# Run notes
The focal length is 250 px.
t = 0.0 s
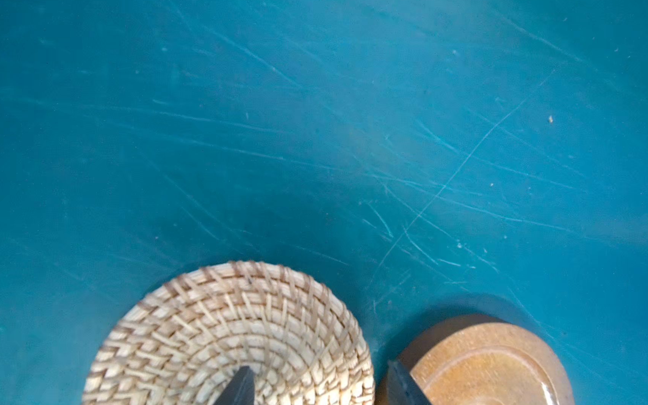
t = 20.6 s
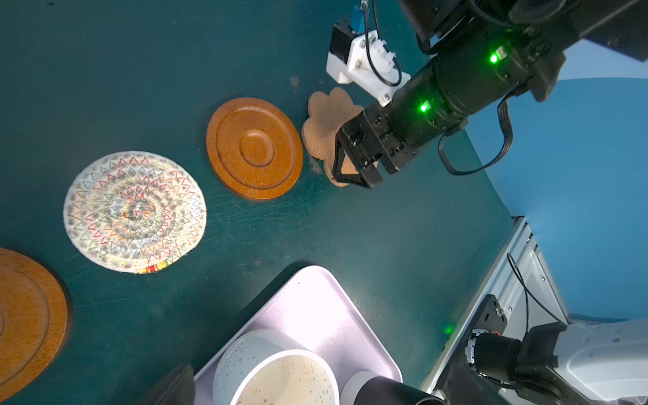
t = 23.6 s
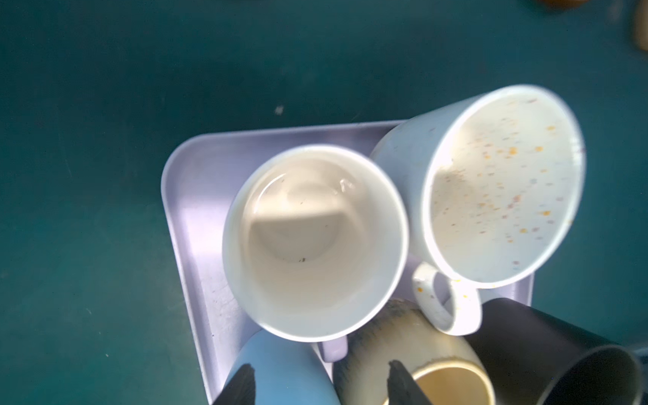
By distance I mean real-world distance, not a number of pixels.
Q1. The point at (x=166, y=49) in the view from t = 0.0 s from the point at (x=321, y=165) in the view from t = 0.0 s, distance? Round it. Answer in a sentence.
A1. A straight line from the point at (x=166, y=49) in the view from t = 0.0 s to the point at (x=321, y=165) in the view from t = 0.0 s would be 7 cm long.

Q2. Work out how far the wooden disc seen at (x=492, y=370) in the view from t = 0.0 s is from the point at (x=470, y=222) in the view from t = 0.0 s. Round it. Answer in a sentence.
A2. The wooden disc seen at (x=492, y=370) in the view from t = 0.0 s and the point at (x=470, y=222) in the view from t = 0.0 s sit about 7 cm from each other.

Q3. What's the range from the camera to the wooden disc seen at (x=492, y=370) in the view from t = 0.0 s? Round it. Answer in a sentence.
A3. The estimated depth of the wooden disc seen at (x=492, y=370) in the view from t = 0.0 s from the camera is 11 cm.

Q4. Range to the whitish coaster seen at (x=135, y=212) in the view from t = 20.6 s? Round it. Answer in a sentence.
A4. The range from the camera to the whitish coaster seen at (x=135, y=212) in the view from t = 20.6 s is 23 cm.

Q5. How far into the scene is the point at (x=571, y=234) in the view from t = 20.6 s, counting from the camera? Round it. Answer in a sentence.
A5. The estimated depth of the point at (x=571, y=234) in the view from t = 20.6 s from the camera is 52 cm.

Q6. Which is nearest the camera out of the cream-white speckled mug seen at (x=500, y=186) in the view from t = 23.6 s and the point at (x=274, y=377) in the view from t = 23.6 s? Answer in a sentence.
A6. Weighing the cream-white speckled mug seen at (x=500, y=186) in the view from t = 23.6 s against the point at (x=274, y=377) in the view from t = 23.6 s for camera distance, the nearer is the point at (x=274, y=377) in the view from t = 23.6 s.

